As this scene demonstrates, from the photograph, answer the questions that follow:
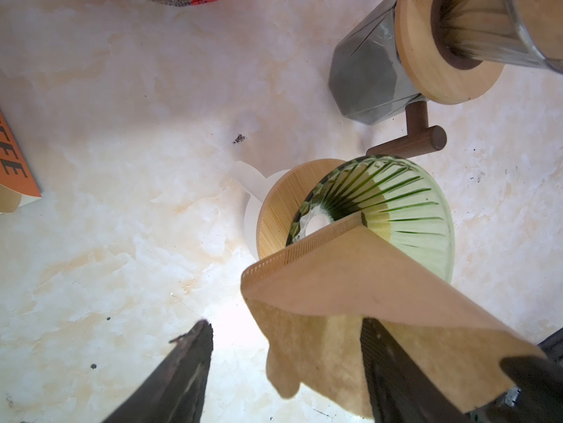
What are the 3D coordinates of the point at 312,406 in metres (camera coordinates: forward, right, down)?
(0.293, 0.038, 0.218)

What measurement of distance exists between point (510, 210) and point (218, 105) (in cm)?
43.2

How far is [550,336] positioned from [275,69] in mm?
600

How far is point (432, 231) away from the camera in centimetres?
13.2

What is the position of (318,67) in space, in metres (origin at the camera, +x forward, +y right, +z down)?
(0.247, 0.040, -0.144)

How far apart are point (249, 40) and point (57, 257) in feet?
0.828

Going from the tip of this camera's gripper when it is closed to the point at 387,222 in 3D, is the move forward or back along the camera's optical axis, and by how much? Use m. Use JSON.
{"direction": "forward", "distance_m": 0.060}

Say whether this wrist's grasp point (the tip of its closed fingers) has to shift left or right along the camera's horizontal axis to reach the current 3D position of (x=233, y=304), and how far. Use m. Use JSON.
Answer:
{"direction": "left", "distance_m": 0.050}

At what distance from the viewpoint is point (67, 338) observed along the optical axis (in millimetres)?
217

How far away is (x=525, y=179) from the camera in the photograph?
1.145ft

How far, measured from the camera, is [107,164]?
0.208 m

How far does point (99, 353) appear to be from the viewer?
22.5 cm

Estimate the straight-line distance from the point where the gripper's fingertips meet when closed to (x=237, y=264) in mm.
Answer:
160

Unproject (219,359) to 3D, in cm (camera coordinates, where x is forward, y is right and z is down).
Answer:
(25.6, -6.5, 14.5)

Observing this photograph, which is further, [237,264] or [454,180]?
[454,180]

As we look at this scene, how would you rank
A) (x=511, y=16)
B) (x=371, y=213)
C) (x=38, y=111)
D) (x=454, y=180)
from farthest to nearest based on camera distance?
1. (x=454, y=180)
2. (x=38, y=111)
3. (x=371, y=213)
4. (x=511, y=16)

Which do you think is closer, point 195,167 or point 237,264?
point 195,167

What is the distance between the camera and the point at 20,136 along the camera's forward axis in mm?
190

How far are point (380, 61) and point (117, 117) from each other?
0.226 metres

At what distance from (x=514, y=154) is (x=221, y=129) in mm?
416

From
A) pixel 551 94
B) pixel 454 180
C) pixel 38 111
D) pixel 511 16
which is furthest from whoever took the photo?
pixel 551 94

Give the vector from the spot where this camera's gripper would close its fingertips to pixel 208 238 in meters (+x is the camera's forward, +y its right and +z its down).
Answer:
(0.142, -0.074, -0.023)

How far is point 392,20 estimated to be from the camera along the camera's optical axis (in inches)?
6.43

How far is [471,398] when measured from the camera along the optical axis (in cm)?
8.4

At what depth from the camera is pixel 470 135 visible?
1.022ft

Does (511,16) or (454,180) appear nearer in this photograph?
(511,16)

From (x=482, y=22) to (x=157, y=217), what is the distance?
26.7cm
